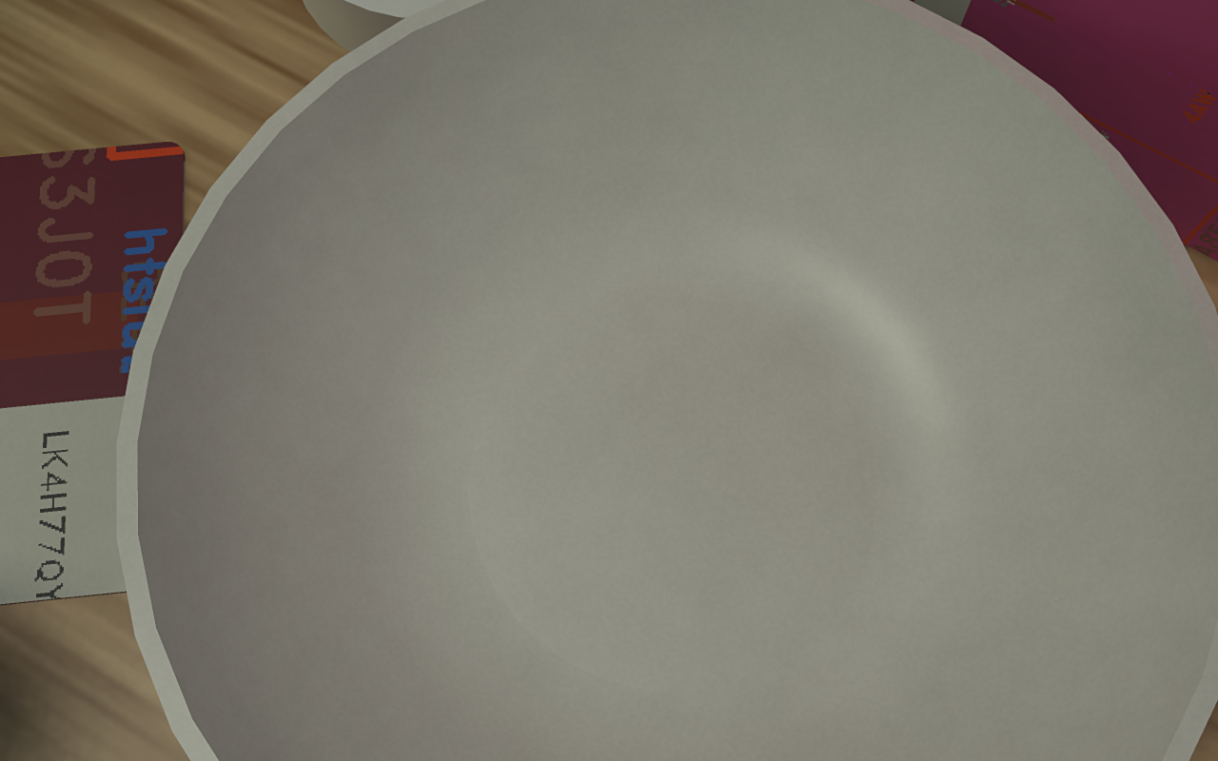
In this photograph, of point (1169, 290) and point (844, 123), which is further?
point (844, 123)

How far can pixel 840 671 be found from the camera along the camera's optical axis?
8.30 inches

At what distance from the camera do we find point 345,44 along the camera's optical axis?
10.01 inches

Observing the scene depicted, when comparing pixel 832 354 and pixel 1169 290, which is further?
pixel 832 354

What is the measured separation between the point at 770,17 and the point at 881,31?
0.019 m

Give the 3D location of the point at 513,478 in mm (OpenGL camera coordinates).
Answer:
(-16, -17, -222)

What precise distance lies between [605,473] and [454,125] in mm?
65

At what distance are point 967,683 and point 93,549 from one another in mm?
146

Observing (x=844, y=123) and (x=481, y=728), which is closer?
(x=481, y=728)

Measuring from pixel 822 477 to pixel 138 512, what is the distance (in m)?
0.110

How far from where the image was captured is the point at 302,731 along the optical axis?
188 millimetres

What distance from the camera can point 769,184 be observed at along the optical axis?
0.232 m

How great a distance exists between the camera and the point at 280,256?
0.211 metres

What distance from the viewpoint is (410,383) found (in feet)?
0.740

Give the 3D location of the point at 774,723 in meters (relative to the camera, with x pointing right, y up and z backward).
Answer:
(0.026, -0.055, -0.208)

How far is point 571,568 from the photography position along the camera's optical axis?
217 mm

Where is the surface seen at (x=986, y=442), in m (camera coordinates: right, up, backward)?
(0.063, -0.010, -0.218)

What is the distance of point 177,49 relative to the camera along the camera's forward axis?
257 millimetres

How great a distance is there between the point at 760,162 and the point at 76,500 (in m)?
0.133

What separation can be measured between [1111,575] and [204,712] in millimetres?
133

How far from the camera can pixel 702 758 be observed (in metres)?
0.206
